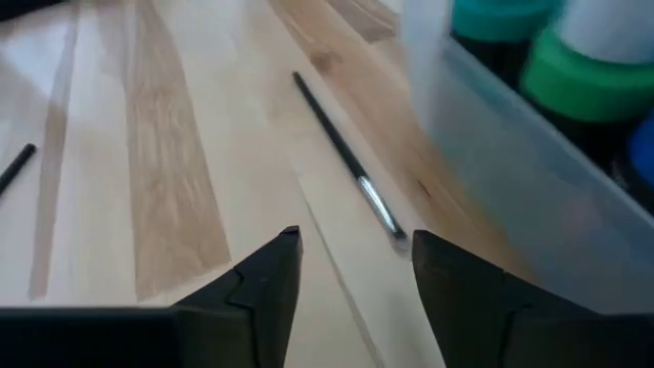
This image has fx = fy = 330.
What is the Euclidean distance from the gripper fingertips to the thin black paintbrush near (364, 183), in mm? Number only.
64
